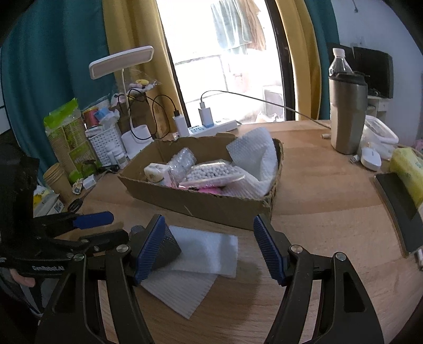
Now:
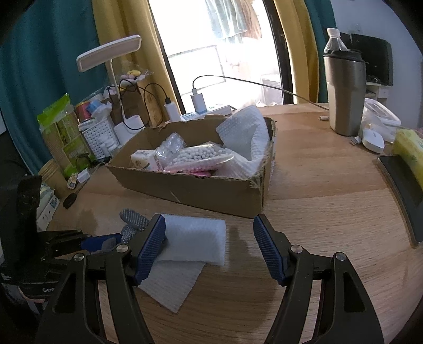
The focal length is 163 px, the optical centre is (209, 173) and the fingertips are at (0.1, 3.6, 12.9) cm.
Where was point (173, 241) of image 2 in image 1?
[186, 253]
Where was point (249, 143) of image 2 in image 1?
[259, 163]
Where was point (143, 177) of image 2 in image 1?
[155, 190]
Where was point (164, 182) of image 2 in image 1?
[178, 197]
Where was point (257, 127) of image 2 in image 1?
[267, 149]
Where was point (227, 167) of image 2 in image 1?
[238, 185]
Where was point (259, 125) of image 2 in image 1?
[268, 146]
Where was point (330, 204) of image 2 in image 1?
[330, 219]
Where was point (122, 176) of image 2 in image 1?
[134, 187]
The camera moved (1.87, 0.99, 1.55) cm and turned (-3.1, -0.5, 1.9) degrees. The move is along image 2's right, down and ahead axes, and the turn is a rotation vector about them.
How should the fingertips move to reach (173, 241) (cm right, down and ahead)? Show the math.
Match in image 1: (186, 253)
Lens distortion: too large to triangulate
Estimated depth ≈ 17.7 cm
Right of the camera ≈ -4.3 cm
Down from the camera ≈ 8.1 cm
Offset = (right, down, depth) − fingertips = (-4.3, 8.1, 17.7) − (0.1, 3.6, 12.9) = (-4.4, 4.5, 4.8) cm
Would the fingertips close on that exact spot? no
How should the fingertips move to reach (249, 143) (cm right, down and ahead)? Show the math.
Match in image 1: (259, 163)
Lens distortion: small
Corrected for the turn = (259, 163) rotated by (3.1, 0.5, -1.9) degrees = (260, 152)
Parallax in x = 260 − 249 = 11 px
Pixels from centre = 260 − 209 = 51 px
Depth = (focal length × move right − pixels from centre × move ahead) / parallax = (163 × 1.87 − 51 × 1.55) / 11 = (304.81 − 79.05) / 11 = 225.76 / 11 = 20.5 cm
Right of the camera ≈ 5.3 cm
Down from the camera ≈ -3.9 cm
Offset = (right, down, depth) − fingertips = (5.3, -3.9, 20.5) − (0.1, 3.6, 12.9) = (5.2, -7.5, 7.6) cm
Would the fingertips close on that exact spot? no
